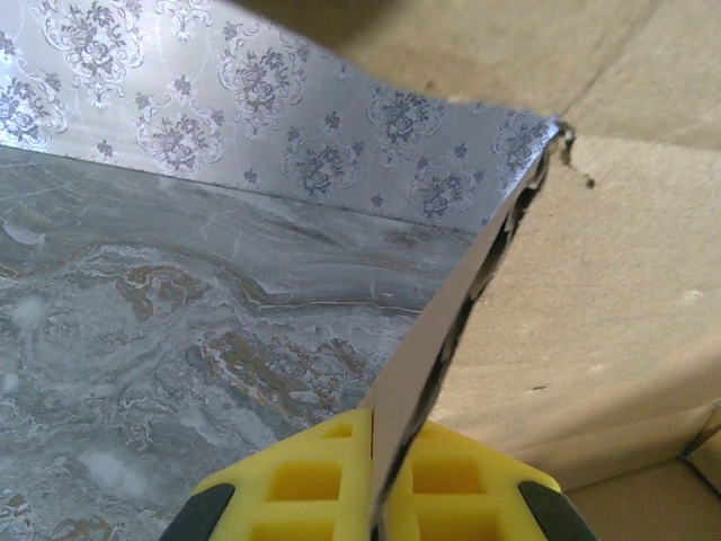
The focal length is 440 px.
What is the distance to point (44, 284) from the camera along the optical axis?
256mm

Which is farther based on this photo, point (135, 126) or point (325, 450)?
point (135, 126)

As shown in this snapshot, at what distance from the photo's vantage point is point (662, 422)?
0.226 meters

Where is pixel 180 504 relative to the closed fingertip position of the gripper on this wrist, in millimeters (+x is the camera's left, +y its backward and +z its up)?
(82, -97, -66)

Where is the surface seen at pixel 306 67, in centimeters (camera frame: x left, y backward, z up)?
(4.5, -33.3, 15.4)

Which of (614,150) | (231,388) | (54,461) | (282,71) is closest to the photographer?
(614,150)

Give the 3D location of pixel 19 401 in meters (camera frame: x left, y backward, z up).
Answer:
(0.161, -0.204, -0.061)

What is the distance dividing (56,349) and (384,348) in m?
0.186

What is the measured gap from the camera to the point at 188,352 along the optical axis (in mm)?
250

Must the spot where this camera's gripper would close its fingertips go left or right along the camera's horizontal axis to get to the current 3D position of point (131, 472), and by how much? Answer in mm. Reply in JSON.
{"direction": "left", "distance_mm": 106}

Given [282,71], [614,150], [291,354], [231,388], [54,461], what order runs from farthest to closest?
[282,71]
[291,354]
[231,388]
[54,461]
[614,150]

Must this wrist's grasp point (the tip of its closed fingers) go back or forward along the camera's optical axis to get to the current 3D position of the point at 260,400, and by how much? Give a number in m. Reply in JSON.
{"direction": "forward", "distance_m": 0.147}

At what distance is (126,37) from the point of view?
30.8 cm

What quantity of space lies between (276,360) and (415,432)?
209 millimetres

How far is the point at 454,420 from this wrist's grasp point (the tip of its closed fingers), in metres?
0.034

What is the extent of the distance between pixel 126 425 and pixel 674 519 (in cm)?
29.7

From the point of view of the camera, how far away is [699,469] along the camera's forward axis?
0.897 ft

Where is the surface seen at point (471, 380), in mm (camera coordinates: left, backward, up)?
(-24, -99, -25)

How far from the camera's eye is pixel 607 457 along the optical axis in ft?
0.759

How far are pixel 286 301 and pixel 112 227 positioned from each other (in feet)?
0.443

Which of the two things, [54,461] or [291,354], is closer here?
[54,461]

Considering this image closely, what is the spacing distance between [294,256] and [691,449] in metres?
0.295

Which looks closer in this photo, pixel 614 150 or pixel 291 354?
pixel 614 150

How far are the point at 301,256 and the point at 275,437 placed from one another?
0.153 meters

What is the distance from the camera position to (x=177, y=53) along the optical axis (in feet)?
1.041

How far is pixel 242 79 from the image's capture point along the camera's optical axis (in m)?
0.334

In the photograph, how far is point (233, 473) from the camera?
0.066 metres
